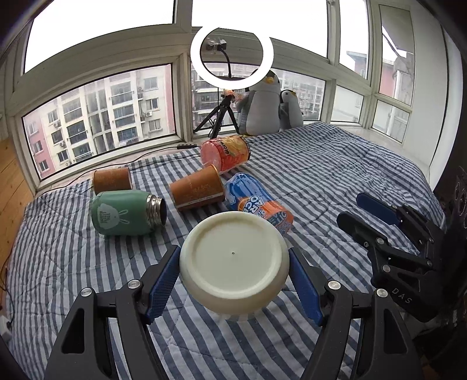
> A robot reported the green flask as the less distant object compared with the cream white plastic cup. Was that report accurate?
No.
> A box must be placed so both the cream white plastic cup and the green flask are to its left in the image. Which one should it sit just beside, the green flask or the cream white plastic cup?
The cream white plastic cup.
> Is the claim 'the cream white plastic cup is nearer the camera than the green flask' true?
Yes.
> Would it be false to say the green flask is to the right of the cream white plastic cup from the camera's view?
Yes.
